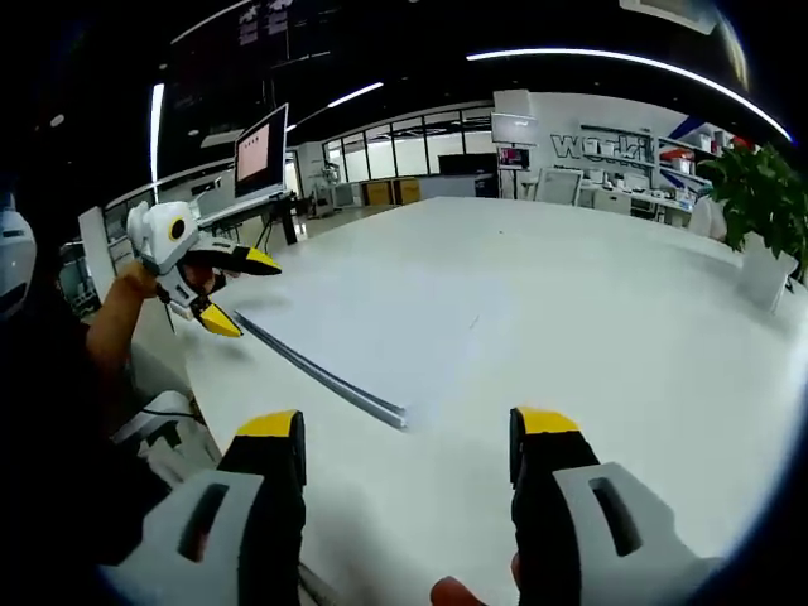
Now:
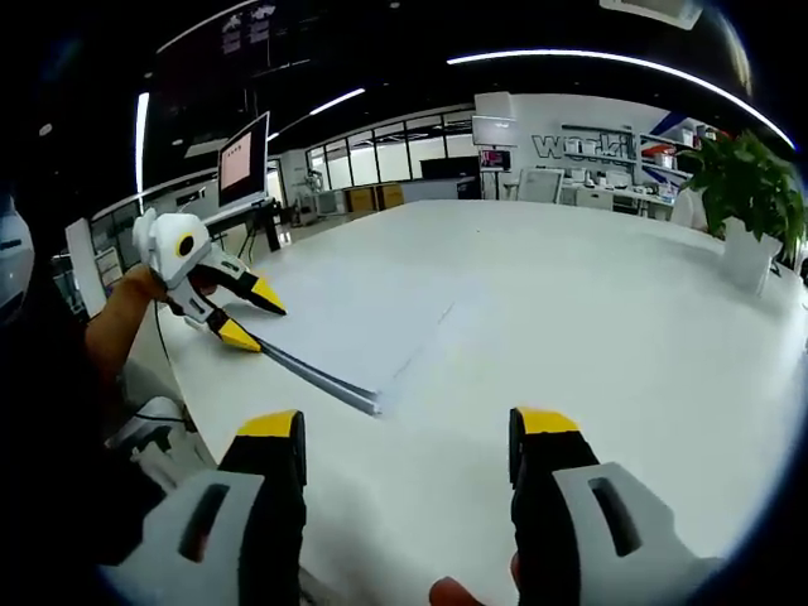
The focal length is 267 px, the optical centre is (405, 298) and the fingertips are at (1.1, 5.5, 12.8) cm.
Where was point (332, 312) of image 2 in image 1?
[349, 312]
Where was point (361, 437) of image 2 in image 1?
[368, 441]
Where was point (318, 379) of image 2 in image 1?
[326, 379]
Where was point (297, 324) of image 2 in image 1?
[311, 322]
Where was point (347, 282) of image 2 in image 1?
[366, 281]
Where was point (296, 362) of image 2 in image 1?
[303, 361]
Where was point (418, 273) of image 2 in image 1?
[439, 275]
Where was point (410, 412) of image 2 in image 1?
[424, 419]
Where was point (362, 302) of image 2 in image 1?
[382, 303]
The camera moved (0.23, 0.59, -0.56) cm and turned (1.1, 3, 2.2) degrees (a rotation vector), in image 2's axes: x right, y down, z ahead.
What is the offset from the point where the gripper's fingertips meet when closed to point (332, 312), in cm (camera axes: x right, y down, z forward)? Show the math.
Match in image 1: (349, 312)
Lens distortion: small
Corrected for the turn = (349, 312) rotated by (-1.1, -3, -2.2) degrees = (335, 320)
Parallax in y = 320 - 312 = 8 px, too small to triangulate
Depth ≈ 27.4 cm
Right of the camera = (x - centre x) * depth / focal length = (332 - 405) * 27.4 / 267 = -7.5 cm
Down from the camera = (y - centre y) * depth / focal length = (312 - 298) * 27.4 / 267 = 1.4 cm
Offset = (right, down, depth) - fingertips = (-7.5, 1.4, 27.4) - (1.1, 5.5, 12.8) = (-8.6, -4.1, 14.6) cm
Between the fingers? no
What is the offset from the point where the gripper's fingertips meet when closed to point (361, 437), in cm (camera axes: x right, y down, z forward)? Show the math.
Match in image 1: (368, 441)
Lens distortion: too large to triangulate
Depth ≈ 15.1 cm
Right of the camera ≈ -2.8 cm
Down from the camera ≈ 8.8 cm
Offset = (right, down, depth) - fingertips = (-2.8, 8.8, 15.1) - (1.1, 5.5, 12.8) = (-3.9, 3.3, 2.3) cm
Between the fingers? no
